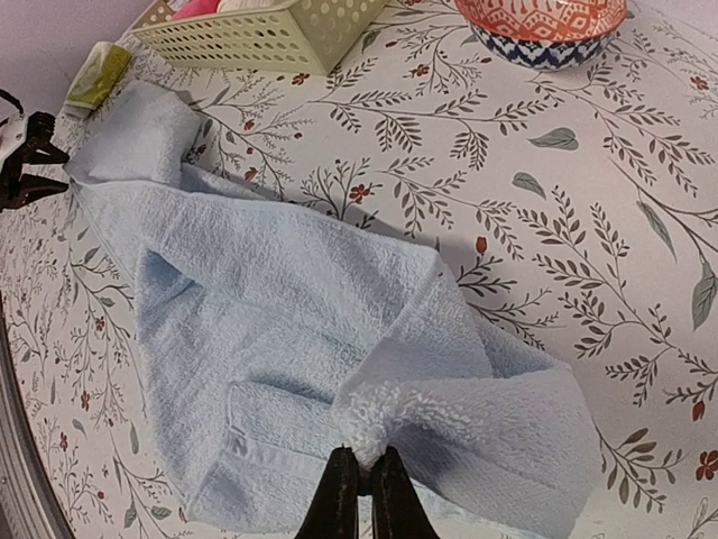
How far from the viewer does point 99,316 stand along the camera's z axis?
0.30m

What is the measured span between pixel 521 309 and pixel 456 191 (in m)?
0.08

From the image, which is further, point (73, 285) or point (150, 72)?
point (150, 72)

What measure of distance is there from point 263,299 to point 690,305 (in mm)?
250

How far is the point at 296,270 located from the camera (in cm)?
22.6

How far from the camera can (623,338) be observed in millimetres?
161

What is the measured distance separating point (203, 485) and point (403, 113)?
0.28 meters

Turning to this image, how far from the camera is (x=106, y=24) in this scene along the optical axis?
58.0 cm

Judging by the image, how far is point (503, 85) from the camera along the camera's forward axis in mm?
234

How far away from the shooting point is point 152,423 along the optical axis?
22.9 cm

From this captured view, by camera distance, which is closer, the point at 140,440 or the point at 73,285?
the point at 140,440

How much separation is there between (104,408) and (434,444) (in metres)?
0.30

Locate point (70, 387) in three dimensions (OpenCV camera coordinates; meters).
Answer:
(-0.284, 0.118, 0.286)

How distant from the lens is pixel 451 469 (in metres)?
0.10

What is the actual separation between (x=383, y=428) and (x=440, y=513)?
0.377 feet

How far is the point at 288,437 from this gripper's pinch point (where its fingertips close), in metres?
0.12

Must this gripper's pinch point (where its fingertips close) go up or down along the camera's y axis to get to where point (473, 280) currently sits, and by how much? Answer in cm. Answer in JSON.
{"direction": "up", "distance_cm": 4.5}

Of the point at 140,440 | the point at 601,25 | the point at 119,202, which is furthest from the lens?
the point at 119,202

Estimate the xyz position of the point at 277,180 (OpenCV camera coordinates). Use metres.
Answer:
(-0.061, -0.063, 0.270)

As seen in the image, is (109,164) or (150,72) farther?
(150,72)

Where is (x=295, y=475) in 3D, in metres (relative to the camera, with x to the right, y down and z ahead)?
(-0.036, 0.115, 0.187)

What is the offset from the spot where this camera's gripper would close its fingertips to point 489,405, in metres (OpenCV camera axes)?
(0.034, -0.014, 0.003)

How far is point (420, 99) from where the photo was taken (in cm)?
25.3

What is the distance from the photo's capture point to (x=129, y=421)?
247mm

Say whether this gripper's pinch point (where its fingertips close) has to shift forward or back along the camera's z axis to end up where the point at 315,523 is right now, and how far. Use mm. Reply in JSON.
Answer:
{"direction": "back", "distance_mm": 33}

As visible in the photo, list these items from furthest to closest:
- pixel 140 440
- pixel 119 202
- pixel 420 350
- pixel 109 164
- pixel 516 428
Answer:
pixel 109 164, pixel 119 202, pixel 140 440, pixel 420 350, pixel 516 428

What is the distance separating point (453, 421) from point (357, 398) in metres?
0.03
